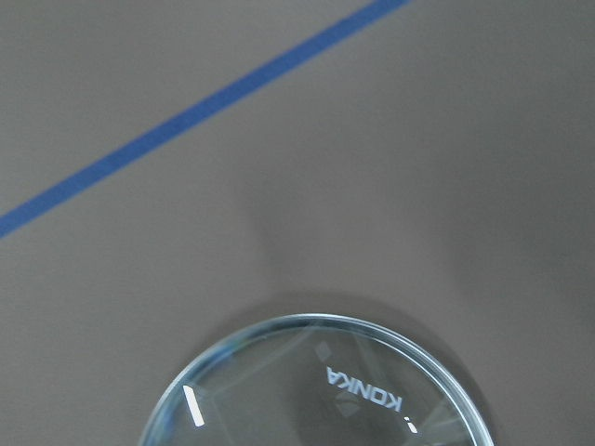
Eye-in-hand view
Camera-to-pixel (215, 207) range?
~22.6 cm
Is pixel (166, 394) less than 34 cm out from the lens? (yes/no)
yes
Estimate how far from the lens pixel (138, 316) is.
~22.1 cm
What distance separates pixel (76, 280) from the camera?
~22.2 cm
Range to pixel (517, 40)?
~23.6 cm
